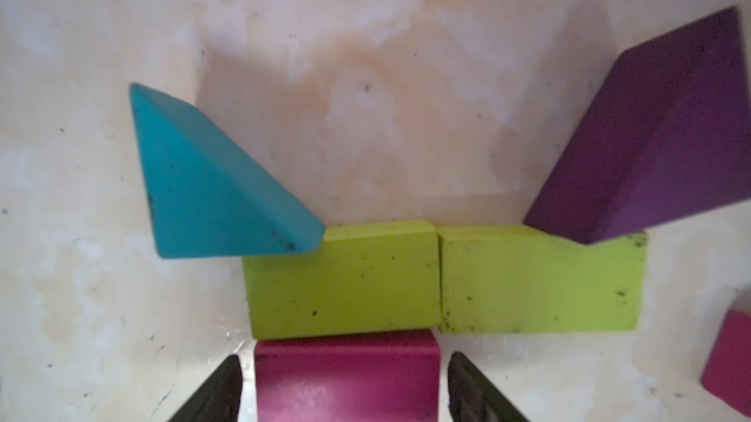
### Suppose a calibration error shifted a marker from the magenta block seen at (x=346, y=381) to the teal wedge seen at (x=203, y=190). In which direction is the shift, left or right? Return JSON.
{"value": "left"}

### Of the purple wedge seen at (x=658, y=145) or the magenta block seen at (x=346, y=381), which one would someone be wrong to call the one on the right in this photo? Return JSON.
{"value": "the magenta block"}

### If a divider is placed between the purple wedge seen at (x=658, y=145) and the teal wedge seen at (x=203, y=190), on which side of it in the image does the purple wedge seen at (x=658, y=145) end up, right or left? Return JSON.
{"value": "right"}

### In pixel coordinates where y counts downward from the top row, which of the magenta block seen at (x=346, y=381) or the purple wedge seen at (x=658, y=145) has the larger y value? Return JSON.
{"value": "the magenta block"}

